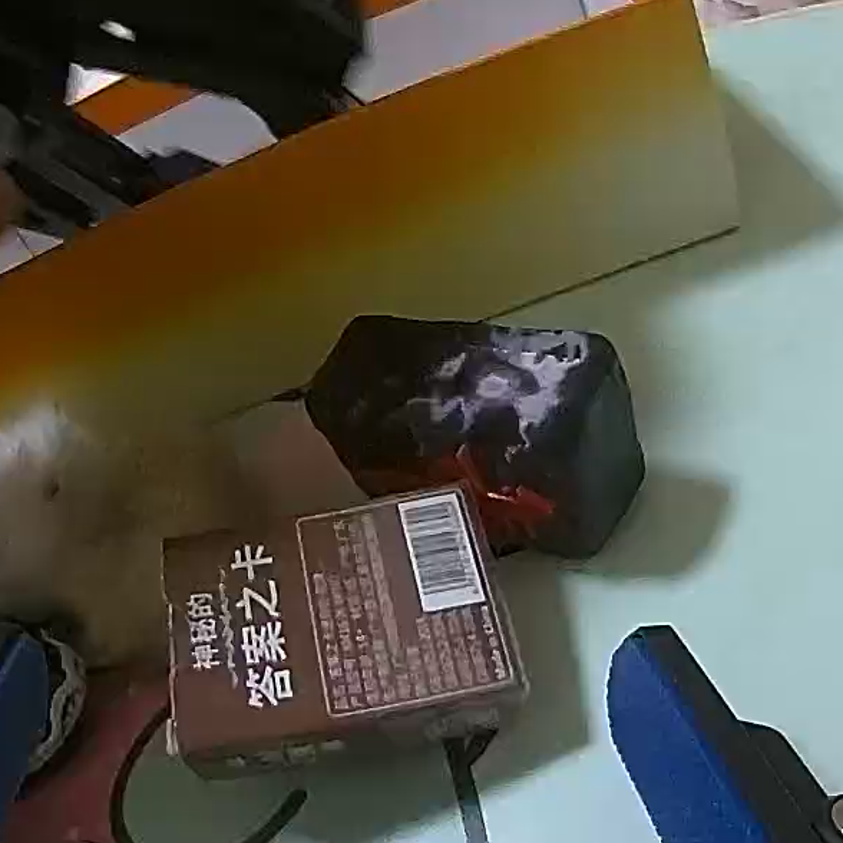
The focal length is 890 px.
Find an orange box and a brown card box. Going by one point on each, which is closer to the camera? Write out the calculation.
Orange box: at (538, 135), depth: about 18.6 cm
Brown card box: at (354, 627), depth: about 14.1 cm
Depths: 14.1 < 18.6
Closer: brown card box
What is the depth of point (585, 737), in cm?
13.4
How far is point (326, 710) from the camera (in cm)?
13.3
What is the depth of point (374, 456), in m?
0.165
